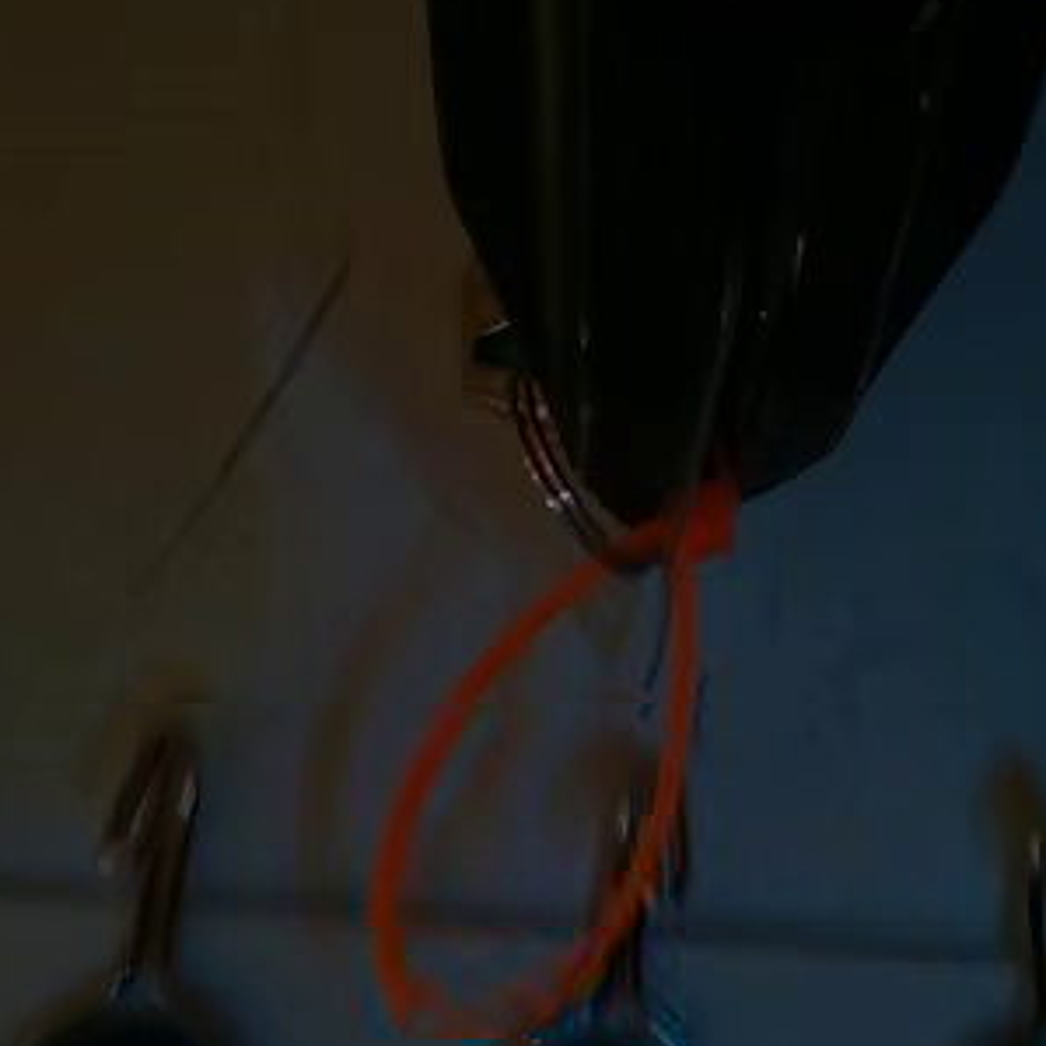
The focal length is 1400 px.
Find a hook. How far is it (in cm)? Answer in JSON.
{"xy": [148, 820], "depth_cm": 12.9}
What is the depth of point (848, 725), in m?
0.14
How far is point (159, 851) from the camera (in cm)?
12.8
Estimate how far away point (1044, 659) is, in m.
0.14
